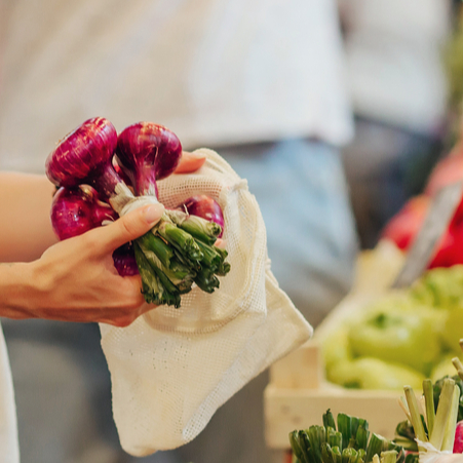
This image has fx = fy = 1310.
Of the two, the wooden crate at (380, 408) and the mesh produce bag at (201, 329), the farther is the wooden crate.
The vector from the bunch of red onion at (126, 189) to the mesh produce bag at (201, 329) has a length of 11.5 centimetres.
